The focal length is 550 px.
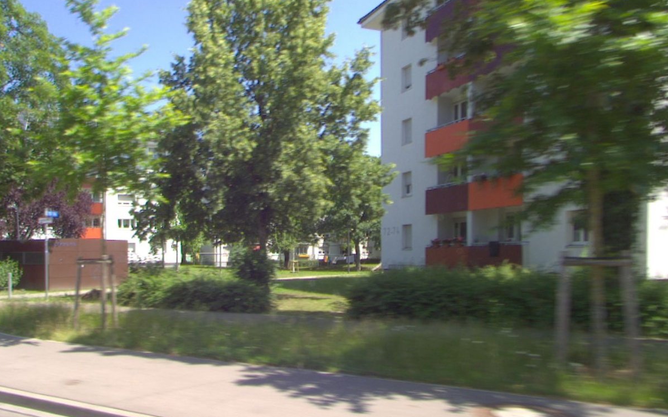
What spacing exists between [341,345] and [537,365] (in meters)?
2.34

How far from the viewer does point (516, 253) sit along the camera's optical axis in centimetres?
2231

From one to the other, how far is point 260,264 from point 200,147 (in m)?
4.08

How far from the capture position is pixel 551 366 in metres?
6.55

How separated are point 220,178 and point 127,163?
559 centimetres

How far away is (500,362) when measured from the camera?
6304mm

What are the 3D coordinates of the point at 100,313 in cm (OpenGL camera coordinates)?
(-457, -196, -1008)

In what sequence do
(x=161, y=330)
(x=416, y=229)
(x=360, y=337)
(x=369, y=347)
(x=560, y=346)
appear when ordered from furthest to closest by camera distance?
(x=416, y=229), (x=161, y=330), (x=360, y=337), (x=369, y=347), (x=560, y=346)

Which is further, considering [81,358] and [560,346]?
[81,358]

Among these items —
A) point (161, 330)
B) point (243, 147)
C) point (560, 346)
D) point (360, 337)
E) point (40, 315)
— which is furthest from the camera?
point (243, 147)

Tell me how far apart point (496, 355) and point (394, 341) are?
47.8 inches

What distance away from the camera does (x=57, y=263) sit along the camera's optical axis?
73.5 ft

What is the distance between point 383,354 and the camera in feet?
22.1

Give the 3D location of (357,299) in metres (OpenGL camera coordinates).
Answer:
(0.49, -1.86, -11.72)

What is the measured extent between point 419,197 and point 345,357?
22.0m

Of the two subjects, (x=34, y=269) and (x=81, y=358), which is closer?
(x=81, y=358)

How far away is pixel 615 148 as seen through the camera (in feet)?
21.4

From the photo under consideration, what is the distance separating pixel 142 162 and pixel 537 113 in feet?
23.3

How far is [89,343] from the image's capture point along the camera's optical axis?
8.25 meters

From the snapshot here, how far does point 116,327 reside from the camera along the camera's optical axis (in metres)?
8.89

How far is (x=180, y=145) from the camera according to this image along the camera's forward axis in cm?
1758

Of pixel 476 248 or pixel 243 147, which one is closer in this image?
pixel 243 147

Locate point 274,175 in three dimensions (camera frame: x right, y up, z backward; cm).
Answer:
(-199, 107, -1836)
